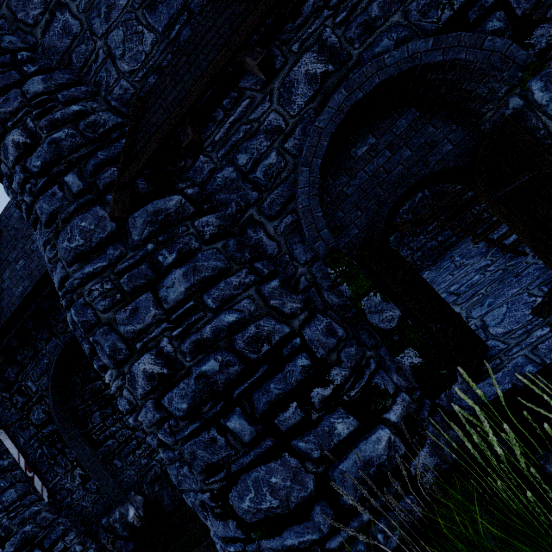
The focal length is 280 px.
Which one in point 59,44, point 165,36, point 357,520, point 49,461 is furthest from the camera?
point 49,461

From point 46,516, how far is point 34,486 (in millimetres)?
1647

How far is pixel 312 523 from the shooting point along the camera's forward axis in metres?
3.04

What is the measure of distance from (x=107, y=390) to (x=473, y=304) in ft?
43.9

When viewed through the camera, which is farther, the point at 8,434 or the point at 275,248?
the point at 8,434

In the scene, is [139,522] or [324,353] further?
[139,522]

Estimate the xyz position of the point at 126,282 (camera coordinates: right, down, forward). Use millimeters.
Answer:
(-2001, 87, 3691)

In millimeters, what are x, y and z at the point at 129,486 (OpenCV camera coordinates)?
(-5289, 7629, 9984)

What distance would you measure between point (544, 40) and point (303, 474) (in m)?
5.75

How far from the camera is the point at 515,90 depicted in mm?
3369

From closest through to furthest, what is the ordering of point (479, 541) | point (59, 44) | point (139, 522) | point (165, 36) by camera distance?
point (479, 541) < point (165, 36) < point (59, 44) < point (139, 522)

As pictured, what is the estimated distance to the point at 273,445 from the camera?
3.24 metres

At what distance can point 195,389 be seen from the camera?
11.0 ft

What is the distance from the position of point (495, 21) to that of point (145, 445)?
15216mm

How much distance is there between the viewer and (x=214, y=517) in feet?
12.0

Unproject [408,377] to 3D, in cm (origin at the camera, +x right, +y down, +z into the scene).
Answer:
(181, 138, 376)

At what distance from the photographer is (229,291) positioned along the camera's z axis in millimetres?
3674

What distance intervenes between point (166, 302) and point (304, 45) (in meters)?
3.96

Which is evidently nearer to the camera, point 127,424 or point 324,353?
point 324,353

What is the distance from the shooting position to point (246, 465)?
323 cm

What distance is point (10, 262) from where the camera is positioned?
9.02 m

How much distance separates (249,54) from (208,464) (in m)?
4.69

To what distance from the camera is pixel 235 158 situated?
164 inches
